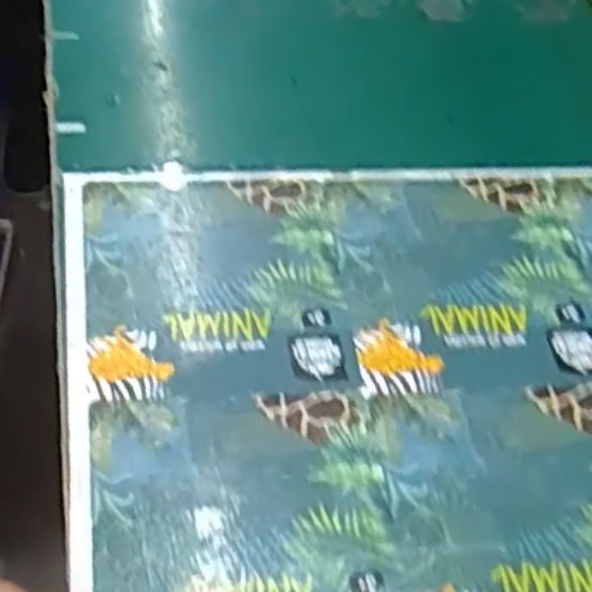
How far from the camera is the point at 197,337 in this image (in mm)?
475

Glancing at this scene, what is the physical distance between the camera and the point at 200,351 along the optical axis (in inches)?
18.60

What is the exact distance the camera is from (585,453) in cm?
49.1

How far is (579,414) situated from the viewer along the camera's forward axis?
503 mm

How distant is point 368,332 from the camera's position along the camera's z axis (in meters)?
0.499

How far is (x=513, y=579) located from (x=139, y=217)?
26.8cm

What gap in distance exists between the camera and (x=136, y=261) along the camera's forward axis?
1.608 feet

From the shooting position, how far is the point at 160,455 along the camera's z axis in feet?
1.435

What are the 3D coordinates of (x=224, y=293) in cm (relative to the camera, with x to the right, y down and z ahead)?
(-4.1, -0.2, 48.9)

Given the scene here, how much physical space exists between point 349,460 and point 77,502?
0.450 feet

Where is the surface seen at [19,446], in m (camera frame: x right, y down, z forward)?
(-0.331, 0.181, 1.022)

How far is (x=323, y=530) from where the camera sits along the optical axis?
0.434m

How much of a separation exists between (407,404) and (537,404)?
0.230 feet

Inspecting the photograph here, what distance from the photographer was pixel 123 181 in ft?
1.694

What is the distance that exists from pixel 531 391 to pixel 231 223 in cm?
18.6

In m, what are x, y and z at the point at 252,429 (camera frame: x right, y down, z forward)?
(-0.024, 0.068, 0.456)

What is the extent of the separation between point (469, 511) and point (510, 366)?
0.089 metres
